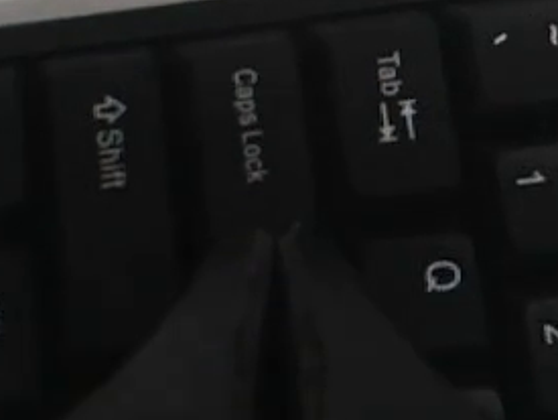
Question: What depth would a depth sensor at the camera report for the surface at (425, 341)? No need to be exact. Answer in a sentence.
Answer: Measured from the camera, the surface at (425, 341) is 13 cm away.

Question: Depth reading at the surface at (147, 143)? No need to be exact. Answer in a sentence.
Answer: The surface at (147, 143) sits 13 cm from the camera.

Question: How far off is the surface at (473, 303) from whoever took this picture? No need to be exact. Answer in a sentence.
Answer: From where the picture was taken, the surface at (473, 303) is about 13 cm away.

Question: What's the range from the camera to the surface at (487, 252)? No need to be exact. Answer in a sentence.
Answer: Looking through the camera, the surface at (487, 252) is about 13 cm away.

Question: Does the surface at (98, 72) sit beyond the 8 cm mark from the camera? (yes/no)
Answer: Yes

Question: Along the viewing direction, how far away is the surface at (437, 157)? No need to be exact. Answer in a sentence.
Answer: The distance from the camera to the surface at (437, 157) is 13 cm.

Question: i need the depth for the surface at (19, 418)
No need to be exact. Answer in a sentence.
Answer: The surface at (19, 418) appears at a camera distance of 13 cm.

